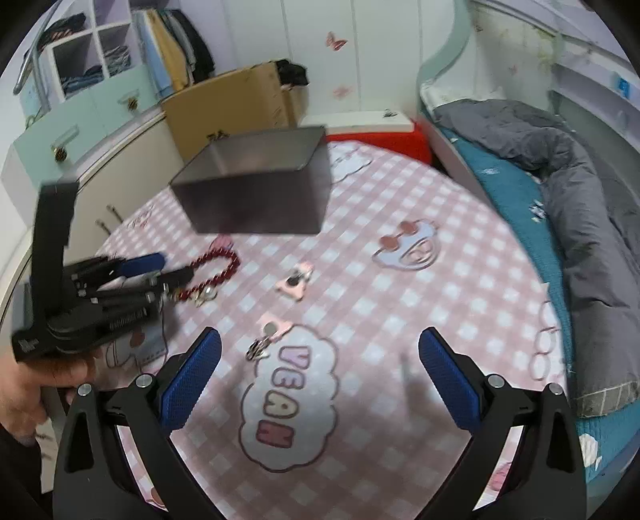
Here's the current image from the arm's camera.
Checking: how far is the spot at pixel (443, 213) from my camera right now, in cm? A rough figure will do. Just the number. 21
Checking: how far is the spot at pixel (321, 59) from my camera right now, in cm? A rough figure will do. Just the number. 110
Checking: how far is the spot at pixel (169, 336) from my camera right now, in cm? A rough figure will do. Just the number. 17
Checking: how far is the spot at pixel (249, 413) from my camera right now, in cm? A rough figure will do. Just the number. 13
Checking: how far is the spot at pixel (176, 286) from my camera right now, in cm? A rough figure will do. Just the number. 19
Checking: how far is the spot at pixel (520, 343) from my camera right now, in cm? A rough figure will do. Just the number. 12
